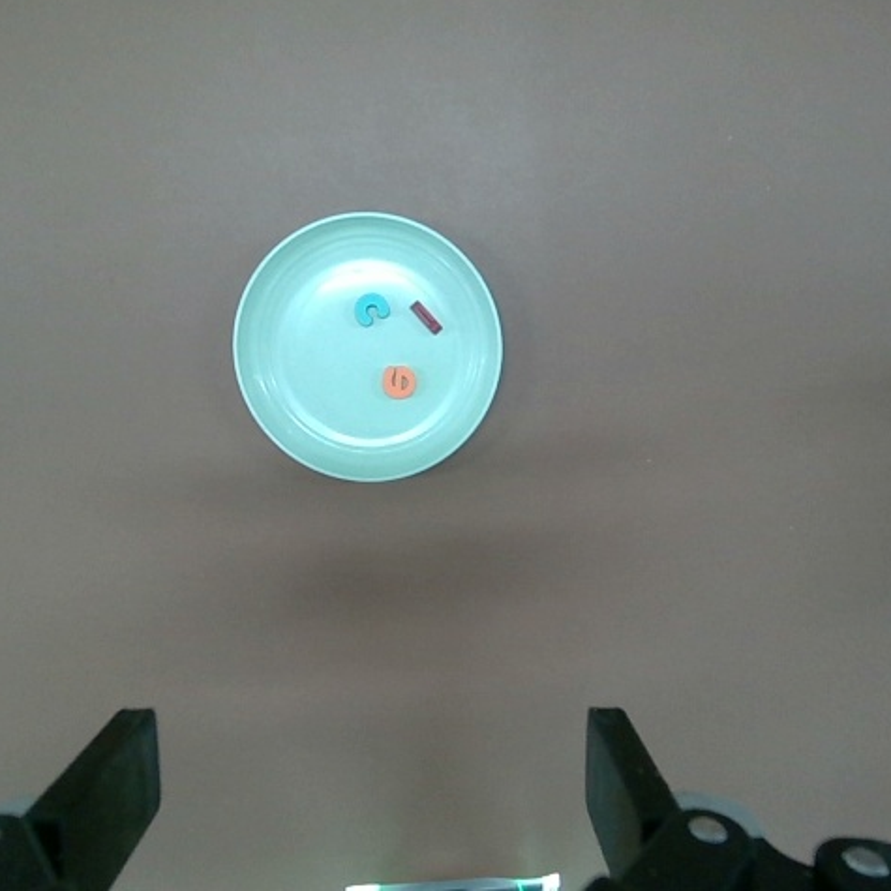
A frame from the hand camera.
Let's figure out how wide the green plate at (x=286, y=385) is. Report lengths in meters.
Approximately 0.199 m.
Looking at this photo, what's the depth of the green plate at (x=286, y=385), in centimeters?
Approximately 55.3 cm.
